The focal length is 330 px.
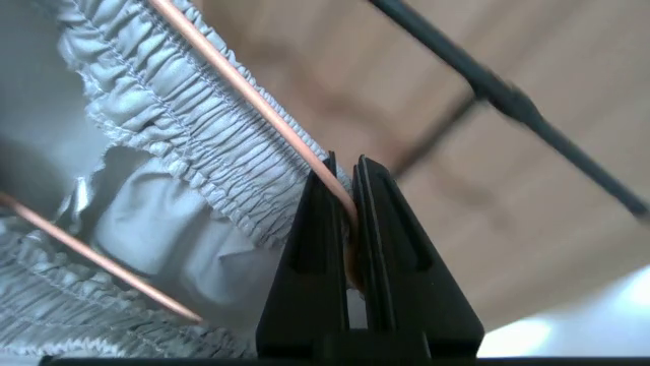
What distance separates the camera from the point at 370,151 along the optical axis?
76.0 cm
